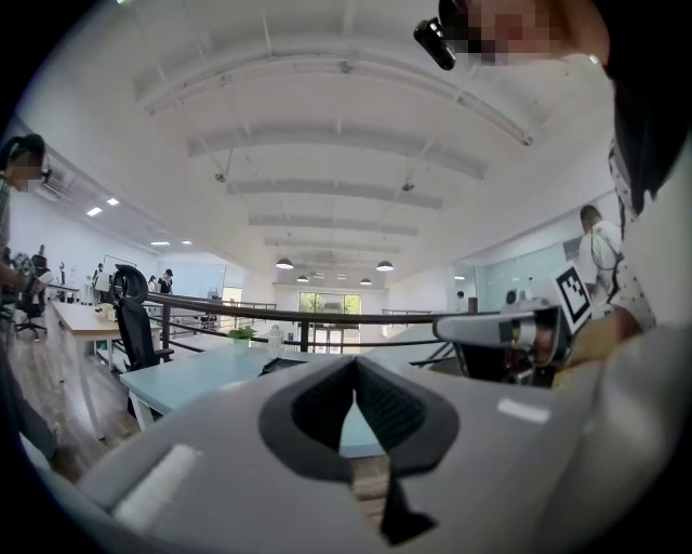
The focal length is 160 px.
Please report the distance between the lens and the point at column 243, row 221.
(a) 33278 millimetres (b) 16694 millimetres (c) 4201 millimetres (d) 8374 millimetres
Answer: (c) 4201 millimetres
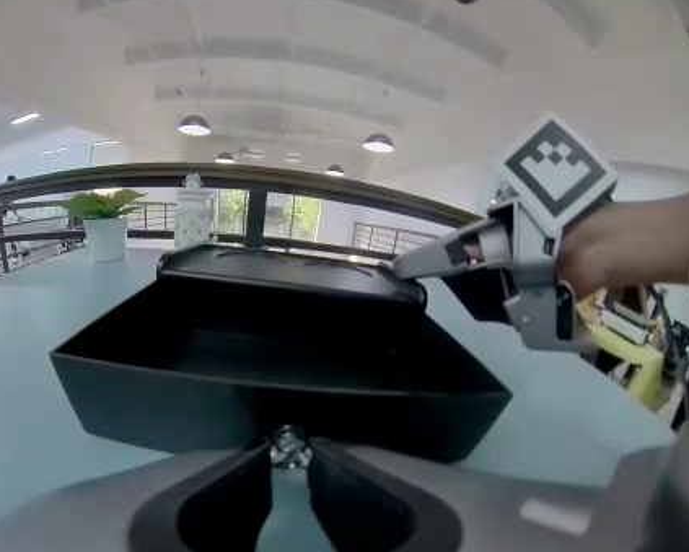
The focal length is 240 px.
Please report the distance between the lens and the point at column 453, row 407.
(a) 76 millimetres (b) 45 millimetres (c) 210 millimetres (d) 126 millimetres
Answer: (d) 126 millimetres
